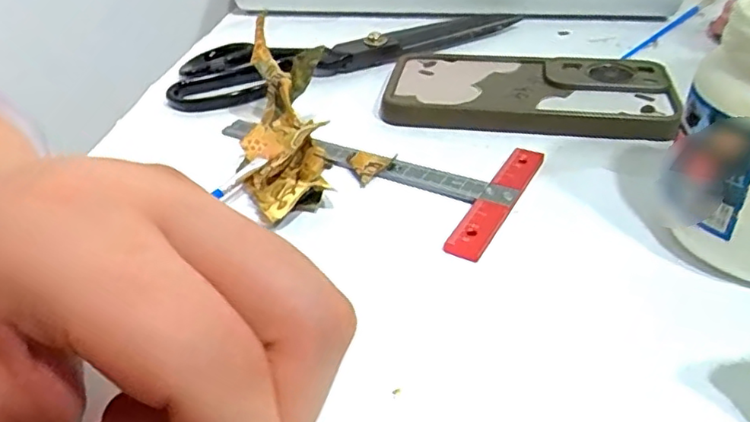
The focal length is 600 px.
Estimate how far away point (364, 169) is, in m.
0.303
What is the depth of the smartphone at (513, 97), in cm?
35.1
